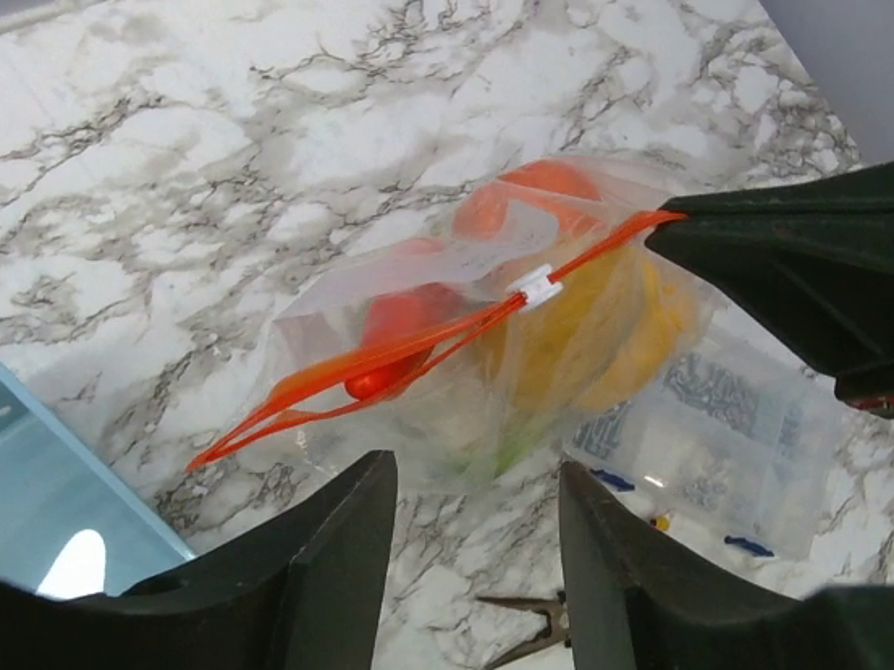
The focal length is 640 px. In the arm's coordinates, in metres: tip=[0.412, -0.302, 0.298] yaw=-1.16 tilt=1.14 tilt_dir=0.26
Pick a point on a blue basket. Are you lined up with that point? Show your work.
Blue basket: at (59, 494)
Where the gripper would land if lowered vertically: (355, 525)
Offset right in the image ≈ -0.167 m
Offset up in the image ≈ 0.014 m
Image right, in the arm's axes = (cos(yaw), sin(yaw)) = (cos(-1.16), sin(-1.16)) = (0.399, -0.917)
Image up, in the arm's axes = (-sin(yaw), cos(yaw)) = (0.917, 0.399)
Move = offset right × image right + offset up × image up = -0.167 × (0.399, -0.917) + 0.014 × (0.917, 0.399) = (-0.054, 0.159) m
Target = tip + move = (0.412, -0.302) + (-0.054, 0.159) = (0.358, -0.143) m
Length of the move = √((-0.054)² + 0.159²) = 0.168 m
Lined up (within 0.02 m)? 0.168 ≥ 0.02, so no
